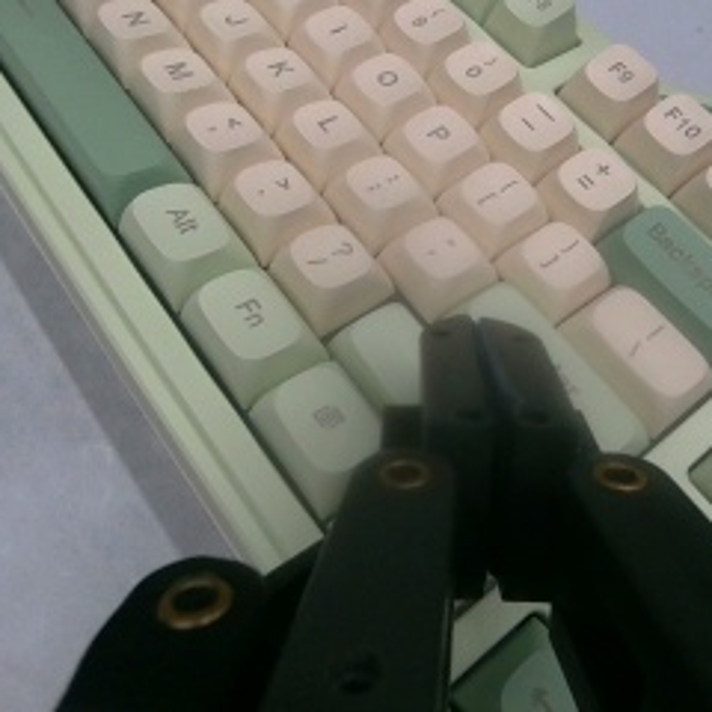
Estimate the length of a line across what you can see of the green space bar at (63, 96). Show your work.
Actual size ~ 1.7 cm
Opposite edges: (37, 116), (104, 68)
Size in the image = sqrt((104 - 37)**2 + (116 - 68)**2) = 82 px
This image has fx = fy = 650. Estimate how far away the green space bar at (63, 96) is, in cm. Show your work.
Distance from the camera = focal length * actual size / size in the image = 650 * 1.7 / 82 = 13.5 cm
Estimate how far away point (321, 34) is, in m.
0.148
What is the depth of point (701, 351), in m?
0.123
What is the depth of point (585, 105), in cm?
14.9
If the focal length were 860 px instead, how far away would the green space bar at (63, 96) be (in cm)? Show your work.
Distance from the camera = focal length * actual size / size in the image = 860 * 1.7 / 82 = 17.8 cm
